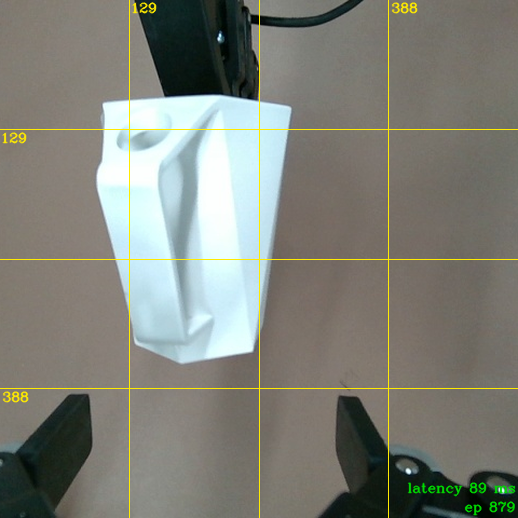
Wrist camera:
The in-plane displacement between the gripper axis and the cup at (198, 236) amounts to 5 mm left and 73 mm up.
